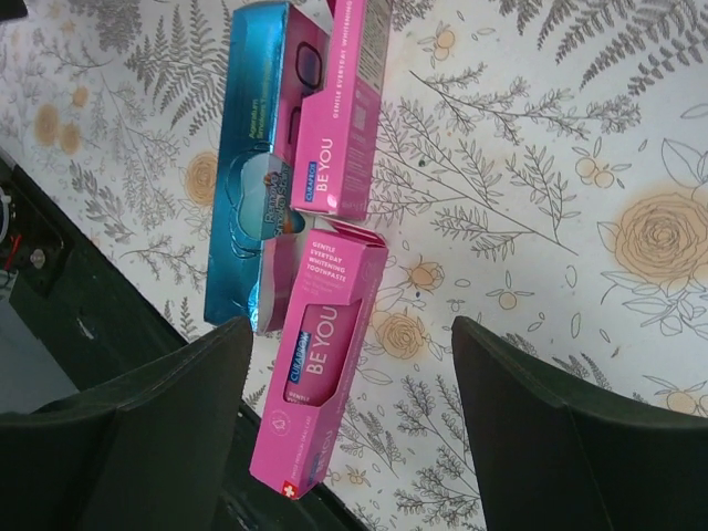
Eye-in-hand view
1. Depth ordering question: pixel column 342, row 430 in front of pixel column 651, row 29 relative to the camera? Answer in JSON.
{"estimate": false}
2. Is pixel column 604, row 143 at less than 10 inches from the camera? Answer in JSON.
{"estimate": true}
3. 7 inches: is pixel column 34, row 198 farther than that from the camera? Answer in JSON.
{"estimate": true}
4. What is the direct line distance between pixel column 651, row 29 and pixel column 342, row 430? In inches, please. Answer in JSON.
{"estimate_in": 10.7}
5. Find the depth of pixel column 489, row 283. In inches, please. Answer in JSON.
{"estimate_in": 9.3}
